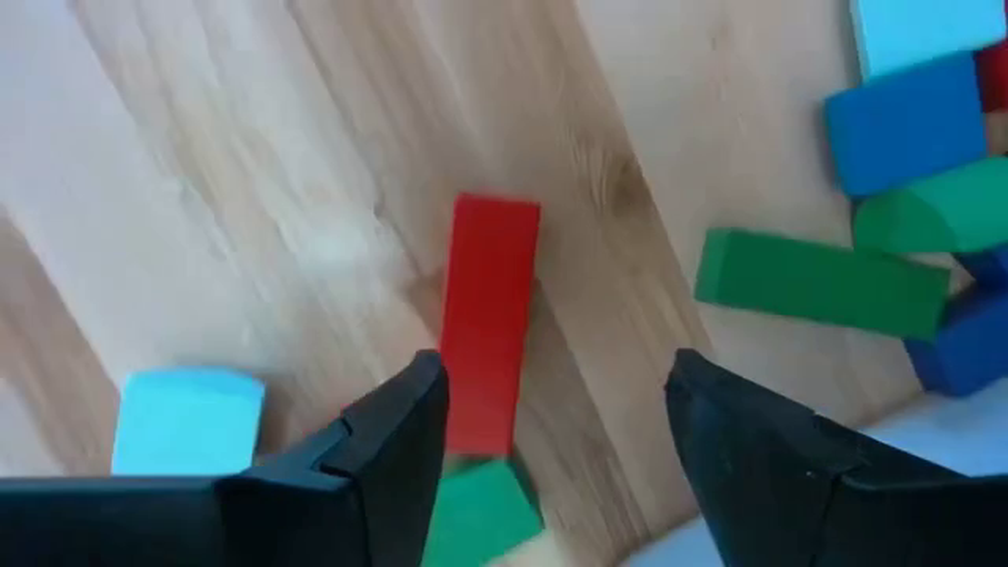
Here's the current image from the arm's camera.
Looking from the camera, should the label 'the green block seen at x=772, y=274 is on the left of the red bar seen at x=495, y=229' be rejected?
yes
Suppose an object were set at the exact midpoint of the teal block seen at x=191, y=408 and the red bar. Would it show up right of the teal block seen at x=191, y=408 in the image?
yes
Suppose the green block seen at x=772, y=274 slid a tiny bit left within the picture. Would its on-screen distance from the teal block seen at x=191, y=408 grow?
no
